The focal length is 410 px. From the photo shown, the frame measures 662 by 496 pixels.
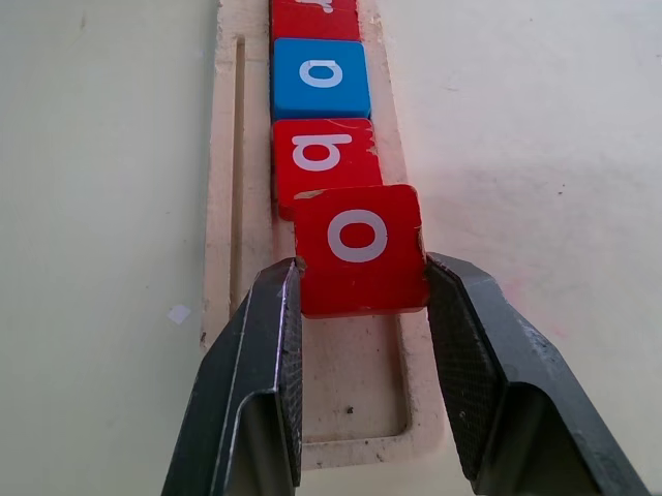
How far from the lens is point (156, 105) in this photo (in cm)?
13.6

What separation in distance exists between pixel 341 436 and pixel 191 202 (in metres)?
0.078

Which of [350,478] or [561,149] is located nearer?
[350,478]

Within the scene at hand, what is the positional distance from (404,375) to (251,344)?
52mm

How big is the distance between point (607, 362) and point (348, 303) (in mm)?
78

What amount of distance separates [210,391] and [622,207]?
0.452ft

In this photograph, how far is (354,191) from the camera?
9.9cm

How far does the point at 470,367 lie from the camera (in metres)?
0.067

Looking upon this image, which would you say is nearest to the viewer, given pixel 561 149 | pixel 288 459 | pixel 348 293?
pixel 288 459

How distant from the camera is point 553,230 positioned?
12.6 centimetres

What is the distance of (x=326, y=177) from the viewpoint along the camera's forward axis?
11.5 centimetres

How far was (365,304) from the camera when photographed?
90mm

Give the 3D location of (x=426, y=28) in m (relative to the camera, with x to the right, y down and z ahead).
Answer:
(0.039, -0.085, 0.156)

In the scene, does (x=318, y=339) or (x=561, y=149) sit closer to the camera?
(x=318, y=339)

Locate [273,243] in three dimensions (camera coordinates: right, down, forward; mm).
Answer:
(-15, -1, 115)

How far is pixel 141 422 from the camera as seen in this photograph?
0.100 meters

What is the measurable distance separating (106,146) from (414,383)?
11.7 cm

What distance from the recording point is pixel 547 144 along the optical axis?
139 mm

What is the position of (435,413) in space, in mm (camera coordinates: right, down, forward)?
(27, 41, 100)

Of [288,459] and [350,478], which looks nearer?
[288,459]

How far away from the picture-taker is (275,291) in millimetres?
80

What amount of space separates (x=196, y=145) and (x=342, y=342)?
7.8cm

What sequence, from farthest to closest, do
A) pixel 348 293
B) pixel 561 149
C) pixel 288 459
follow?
pixel 561 149 → pixel 348 293 → pixel 288 459
